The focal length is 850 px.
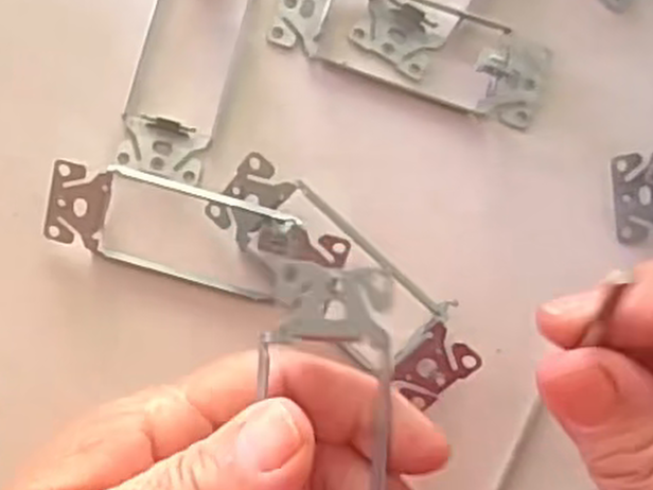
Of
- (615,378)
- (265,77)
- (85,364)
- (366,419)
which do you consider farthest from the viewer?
(265,77)

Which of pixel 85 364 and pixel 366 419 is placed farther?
pixel 85 364

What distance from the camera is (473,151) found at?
344 mm

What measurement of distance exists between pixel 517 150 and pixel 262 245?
10.7 centimetres

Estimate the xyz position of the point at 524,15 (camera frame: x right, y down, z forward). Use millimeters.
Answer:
(77, -92, 357)

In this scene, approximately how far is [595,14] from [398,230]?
11.9 centimetres

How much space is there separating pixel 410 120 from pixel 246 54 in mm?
69

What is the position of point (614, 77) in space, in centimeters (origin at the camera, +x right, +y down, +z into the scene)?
(11.0, -6.5, 35.4)

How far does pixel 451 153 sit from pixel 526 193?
3.2 cm

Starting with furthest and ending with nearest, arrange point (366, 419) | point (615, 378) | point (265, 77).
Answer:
point (265, 77) → point (366, 419) → point (615, 378)

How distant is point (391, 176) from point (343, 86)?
4.0 centimetres

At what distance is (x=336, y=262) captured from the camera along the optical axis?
303 mm

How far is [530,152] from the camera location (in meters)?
0.347

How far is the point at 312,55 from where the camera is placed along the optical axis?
335 millimetres

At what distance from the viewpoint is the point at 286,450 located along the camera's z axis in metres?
0.197

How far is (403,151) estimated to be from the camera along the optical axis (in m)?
0.340

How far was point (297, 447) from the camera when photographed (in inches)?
7.77

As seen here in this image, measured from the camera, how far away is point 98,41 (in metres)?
0.323

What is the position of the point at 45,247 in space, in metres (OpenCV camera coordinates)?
(-0.105, 0.001, 0.306)

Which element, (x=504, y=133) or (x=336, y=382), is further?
(x=504, y=133)

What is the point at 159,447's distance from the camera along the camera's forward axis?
212mm

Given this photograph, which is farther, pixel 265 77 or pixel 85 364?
pixel 265 77
